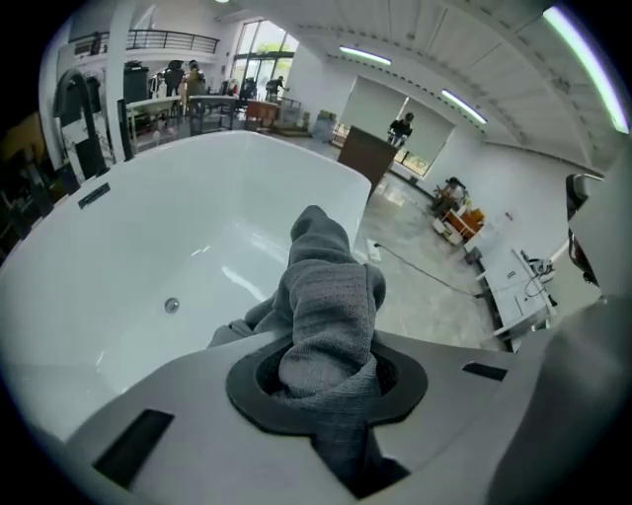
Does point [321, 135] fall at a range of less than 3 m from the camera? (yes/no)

no

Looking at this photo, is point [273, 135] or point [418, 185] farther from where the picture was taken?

point [418, 185]

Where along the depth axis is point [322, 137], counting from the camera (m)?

4.12

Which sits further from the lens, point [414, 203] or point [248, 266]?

point [414, 203]

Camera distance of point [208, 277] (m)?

0.56

